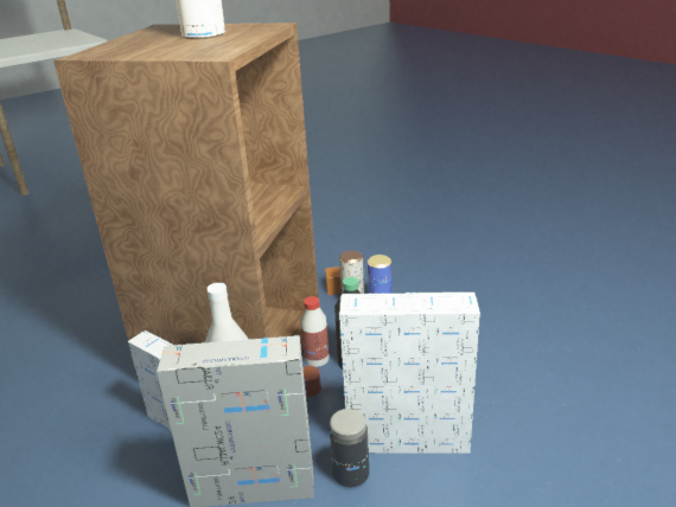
Taking depth into account, the box at (x=412, y=368) and the can at (x=380, y=274) are 0.41 metres apart.
The bottle at (x=314, y=333) lies at roughly 1.25 metres from the camera.
The range from the camera to the box at (x=412, y=368) is 0.99 metres.
